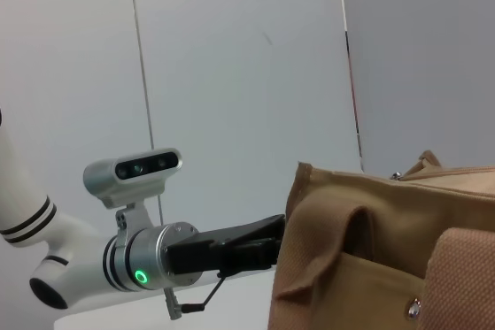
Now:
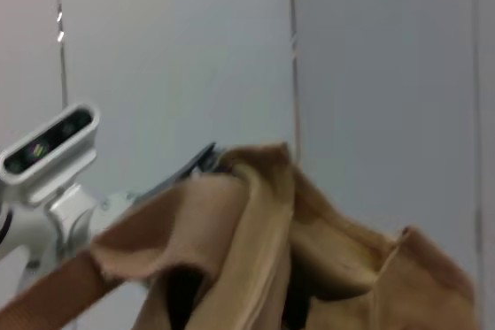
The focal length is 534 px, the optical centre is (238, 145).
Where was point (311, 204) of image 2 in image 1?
moved
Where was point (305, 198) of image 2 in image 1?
moved
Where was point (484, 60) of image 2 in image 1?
out of view
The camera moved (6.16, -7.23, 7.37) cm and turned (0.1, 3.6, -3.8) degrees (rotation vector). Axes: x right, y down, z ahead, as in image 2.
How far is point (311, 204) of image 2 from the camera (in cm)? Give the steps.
In image 1: it moved, so can't triangulate
Estimated depth: about 25.6 cm
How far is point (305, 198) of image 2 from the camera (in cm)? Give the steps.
In image 1: it moved, so can't triangulate
Estimated depth: about 25.5 cm
